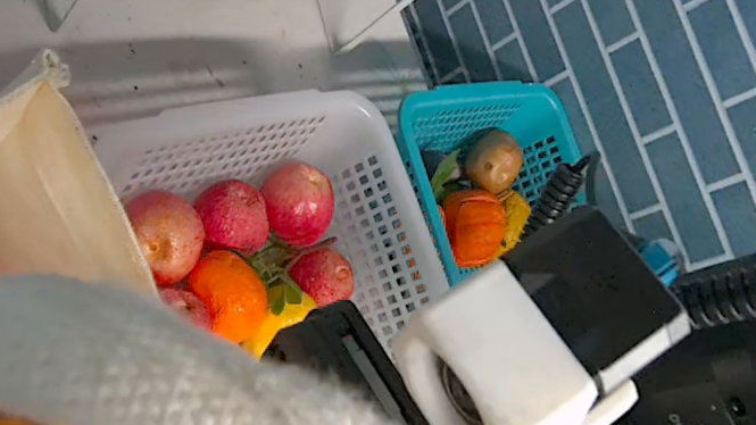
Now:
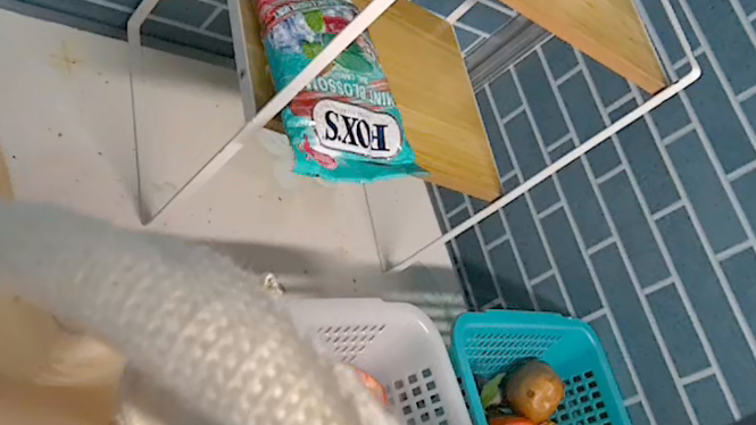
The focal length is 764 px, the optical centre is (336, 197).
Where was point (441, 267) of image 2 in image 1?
[396, 40]
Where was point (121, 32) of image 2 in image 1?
out of view
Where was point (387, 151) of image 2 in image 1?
out of view
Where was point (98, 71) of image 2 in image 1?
out of view
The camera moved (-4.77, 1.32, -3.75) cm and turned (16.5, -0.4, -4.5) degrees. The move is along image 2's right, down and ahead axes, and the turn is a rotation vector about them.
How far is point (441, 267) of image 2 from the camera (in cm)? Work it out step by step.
Same point in image 1: (396, 40)
Lens distortion: small, but non-square pixels can throw off triangulation
Depth by eye ≈ 90.2 cm
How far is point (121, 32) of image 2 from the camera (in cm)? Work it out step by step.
Same point in image 1: out of view, so can't triangulate
Depth by eye ≈ 72.0 cm
